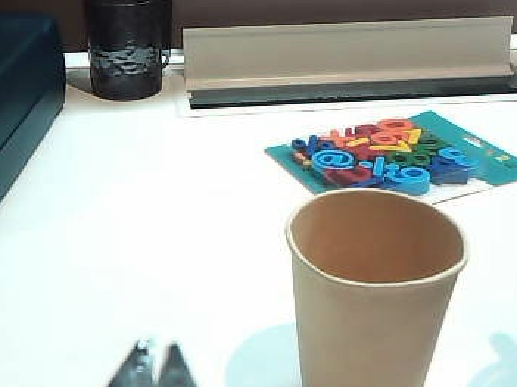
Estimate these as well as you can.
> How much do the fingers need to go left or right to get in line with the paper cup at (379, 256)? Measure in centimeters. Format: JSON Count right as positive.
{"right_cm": 8.4}
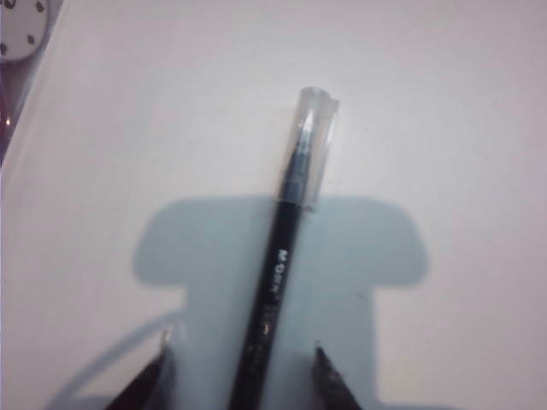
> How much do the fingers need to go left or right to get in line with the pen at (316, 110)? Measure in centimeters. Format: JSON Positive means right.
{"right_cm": 2.0}
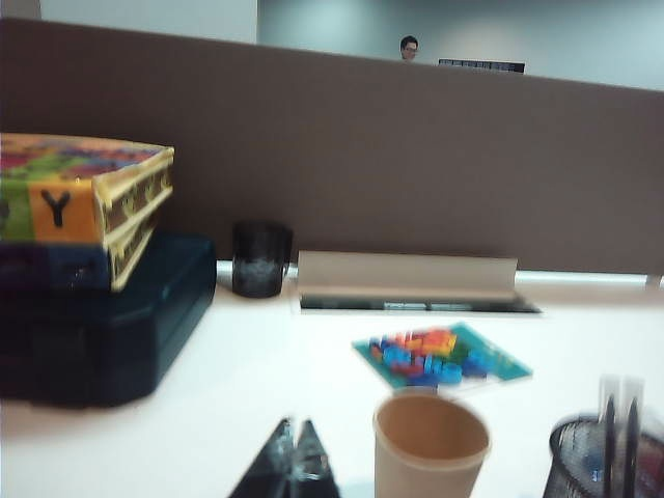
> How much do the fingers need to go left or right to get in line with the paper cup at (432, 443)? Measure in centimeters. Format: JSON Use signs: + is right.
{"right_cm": 7.3}
